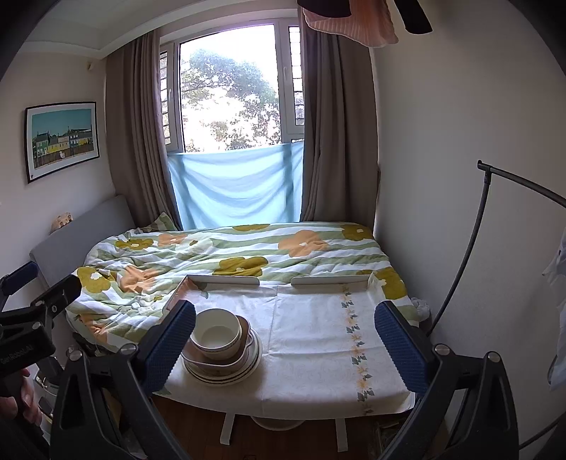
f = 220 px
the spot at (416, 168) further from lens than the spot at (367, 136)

no

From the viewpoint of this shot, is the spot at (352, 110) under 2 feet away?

no

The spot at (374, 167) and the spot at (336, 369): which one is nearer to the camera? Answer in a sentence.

For the spot at (374, 167) versus the spot at (336, 369), closer to the camera is the spot at (336, 369).

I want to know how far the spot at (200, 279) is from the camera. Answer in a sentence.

The camera is separated from the spot at (200, 279) by 2 feet.

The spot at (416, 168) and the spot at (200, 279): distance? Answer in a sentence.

A straight line from the spot at (416, 168) to the spot at (200, 279) would be 4 feet long.

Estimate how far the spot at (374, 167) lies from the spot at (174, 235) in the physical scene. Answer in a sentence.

A straight line from the spot at (174, 235) to the spot at (374, 167) would be 5 feet long.

